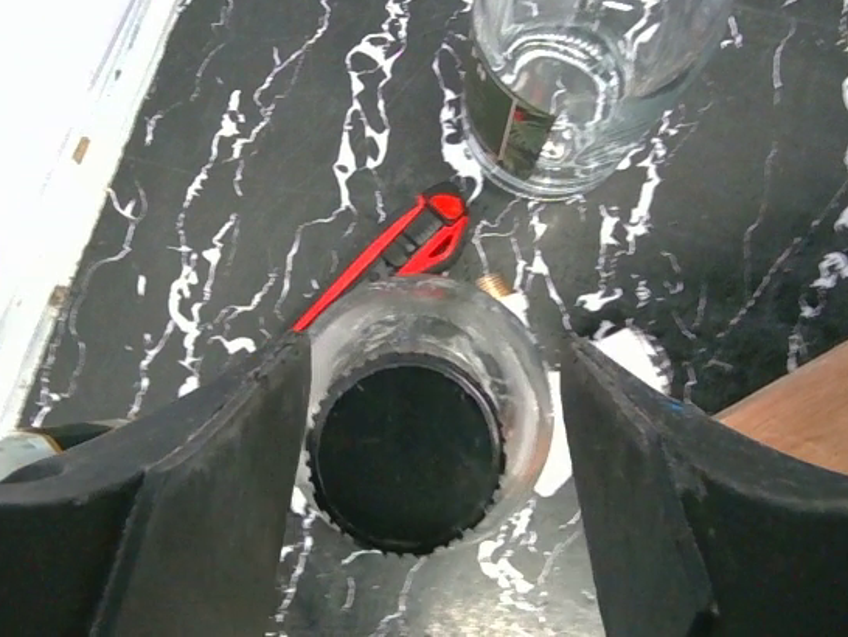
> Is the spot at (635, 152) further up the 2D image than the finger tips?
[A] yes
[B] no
A
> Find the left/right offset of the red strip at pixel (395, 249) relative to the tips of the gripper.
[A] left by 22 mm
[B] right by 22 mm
A
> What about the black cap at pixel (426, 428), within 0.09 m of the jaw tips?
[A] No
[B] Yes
B
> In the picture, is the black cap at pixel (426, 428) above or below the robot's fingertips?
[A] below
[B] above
A
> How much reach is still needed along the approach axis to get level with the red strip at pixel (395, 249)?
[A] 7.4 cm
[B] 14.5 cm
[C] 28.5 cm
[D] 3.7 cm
B
